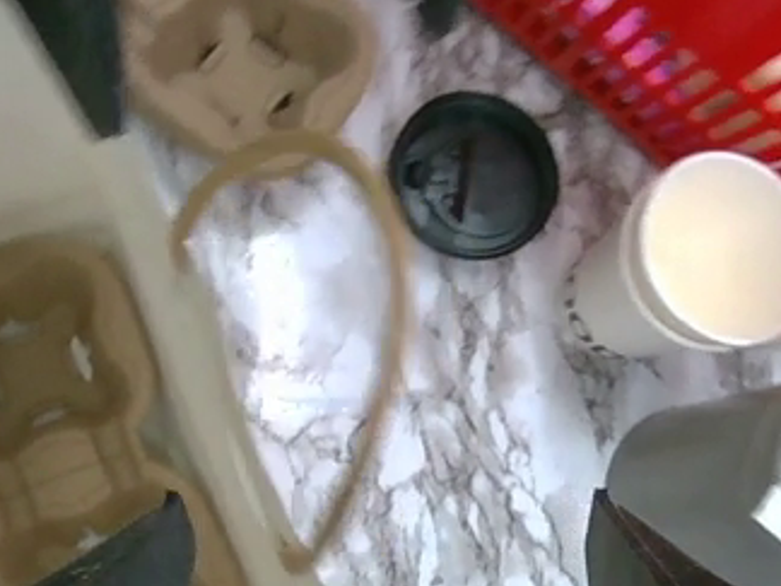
Q: depth of the brown cup carrier at (244,49)
I need it in centimeters. Number only.
A: 48.4
Q: Please work out how wide the black lid at (471,162) is. I need it in centimeters. Number only.
A: 8.6
